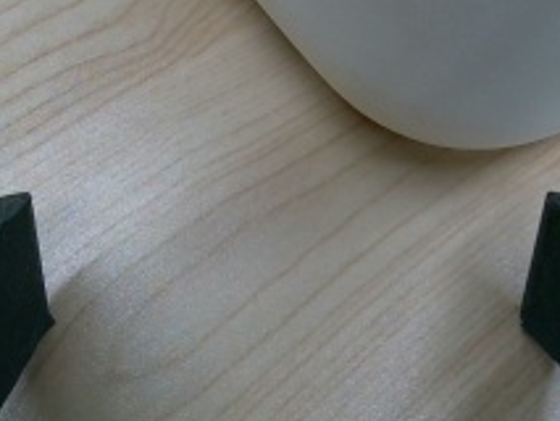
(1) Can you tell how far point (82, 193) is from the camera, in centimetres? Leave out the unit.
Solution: 13.3
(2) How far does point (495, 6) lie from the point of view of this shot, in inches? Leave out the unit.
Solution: 4.7
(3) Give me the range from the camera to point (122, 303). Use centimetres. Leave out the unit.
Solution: 12.6
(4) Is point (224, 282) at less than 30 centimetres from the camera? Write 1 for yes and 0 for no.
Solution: 1
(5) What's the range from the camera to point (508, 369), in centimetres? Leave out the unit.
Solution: 13.2
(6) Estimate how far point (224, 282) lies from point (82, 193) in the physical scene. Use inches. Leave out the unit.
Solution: 1.6
